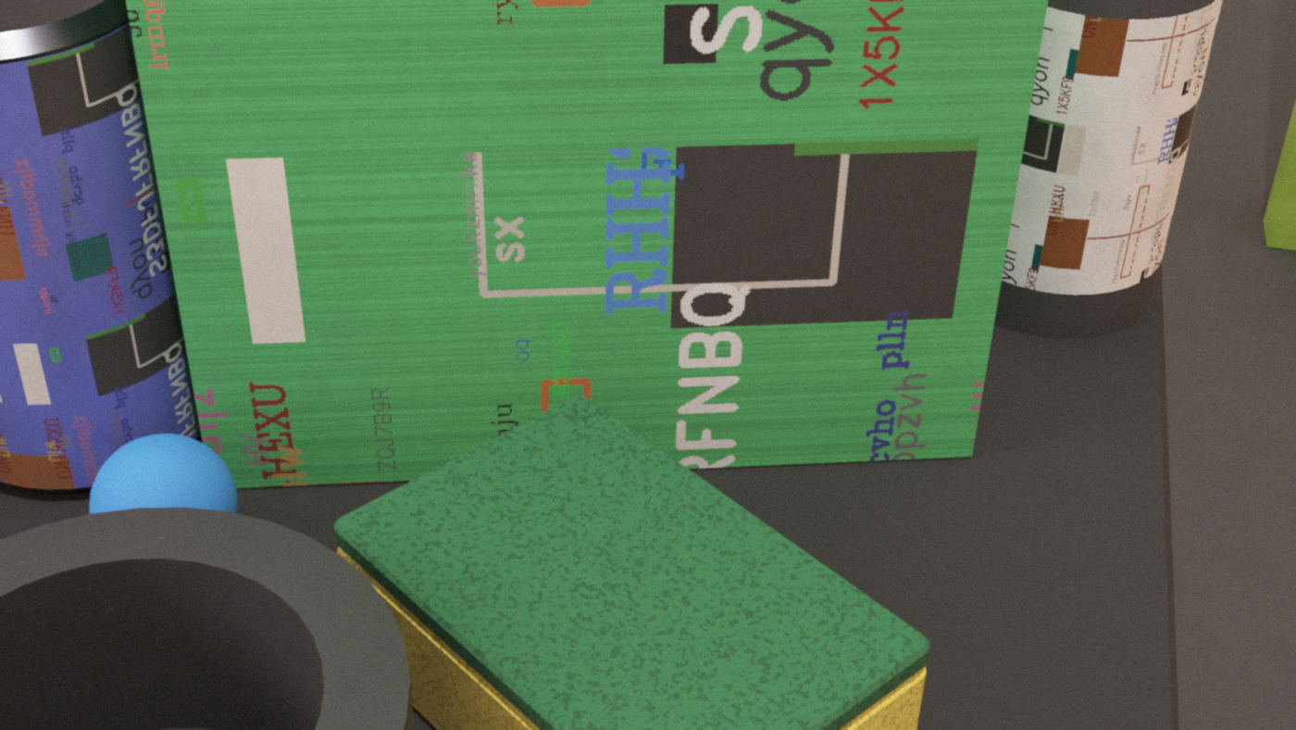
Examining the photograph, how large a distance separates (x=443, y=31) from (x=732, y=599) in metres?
0.131

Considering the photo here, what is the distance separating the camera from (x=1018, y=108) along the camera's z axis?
0.377m

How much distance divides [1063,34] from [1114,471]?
111mm

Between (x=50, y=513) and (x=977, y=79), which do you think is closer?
(x=977, y=79)

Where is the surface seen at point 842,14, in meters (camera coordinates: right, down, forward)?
(0.041, -0.074, 0.360)

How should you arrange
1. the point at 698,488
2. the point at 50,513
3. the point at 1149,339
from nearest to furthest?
the point at 698,488
the point at 50,513
the point at 1149,339

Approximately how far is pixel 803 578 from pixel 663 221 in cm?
9.0

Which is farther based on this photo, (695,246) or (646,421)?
(646,421)

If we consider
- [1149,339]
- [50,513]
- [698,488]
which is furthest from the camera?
[1149,339]

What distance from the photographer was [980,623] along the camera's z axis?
38.9cm

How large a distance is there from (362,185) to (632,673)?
12.5cm

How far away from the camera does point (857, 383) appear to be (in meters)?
0.419

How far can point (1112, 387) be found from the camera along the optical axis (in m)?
0.462

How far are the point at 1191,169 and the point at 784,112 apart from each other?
2.109m

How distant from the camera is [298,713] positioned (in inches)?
13.46

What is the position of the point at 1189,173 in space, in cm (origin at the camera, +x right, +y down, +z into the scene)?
(74.0, -26.1, 233.6)

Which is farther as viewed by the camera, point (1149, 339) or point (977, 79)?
point (1149, 339)

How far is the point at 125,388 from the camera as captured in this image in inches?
15.88

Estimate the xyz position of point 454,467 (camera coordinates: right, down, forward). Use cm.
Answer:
(-4.2, 2.2, 37.3)

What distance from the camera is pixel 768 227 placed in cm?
39.0

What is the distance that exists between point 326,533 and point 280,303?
0.190 feet

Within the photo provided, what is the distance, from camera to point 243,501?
0.418 metres

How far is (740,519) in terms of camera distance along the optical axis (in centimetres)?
36.1
